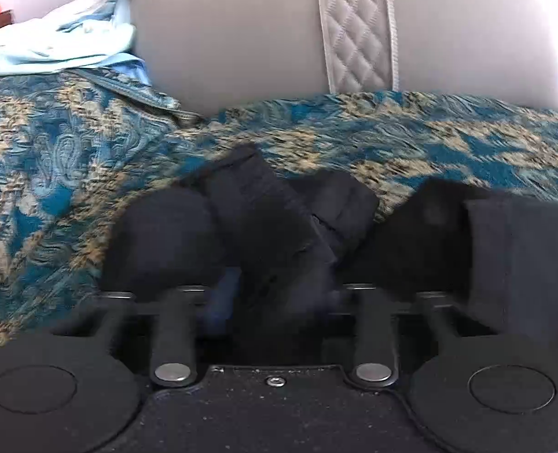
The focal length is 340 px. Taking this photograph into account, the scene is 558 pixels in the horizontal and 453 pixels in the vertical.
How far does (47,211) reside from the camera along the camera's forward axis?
0.935 ft

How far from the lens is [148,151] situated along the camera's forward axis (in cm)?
37.7

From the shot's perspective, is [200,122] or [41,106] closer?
[41,106]

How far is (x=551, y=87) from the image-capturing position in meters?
0.326

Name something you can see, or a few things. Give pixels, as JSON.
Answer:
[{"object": "pants", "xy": [267, 222]}]

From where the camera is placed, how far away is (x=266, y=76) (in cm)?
40.5

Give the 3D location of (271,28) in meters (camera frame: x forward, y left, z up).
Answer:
(0.377, 0.008, 0.247)

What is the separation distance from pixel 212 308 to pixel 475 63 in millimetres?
419

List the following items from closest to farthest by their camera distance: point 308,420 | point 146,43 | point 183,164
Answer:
point 308,420
point 183,164
point 146,43

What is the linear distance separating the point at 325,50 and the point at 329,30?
0.085ft

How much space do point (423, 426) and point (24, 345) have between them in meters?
0.083

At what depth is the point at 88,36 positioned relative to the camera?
0.410 meters

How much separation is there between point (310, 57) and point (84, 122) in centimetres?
28.8

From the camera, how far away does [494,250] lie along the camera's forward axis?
0.421 feet

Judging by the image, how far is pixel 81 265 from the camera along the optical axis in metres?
0.224

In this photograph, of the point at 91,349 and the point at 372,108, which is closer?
the point at 91,349

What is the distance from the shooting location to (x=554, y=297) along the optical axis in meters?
0.113

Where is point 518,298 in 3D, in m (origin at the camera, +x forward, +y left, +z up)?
(0.118, -0.101, -0.034)
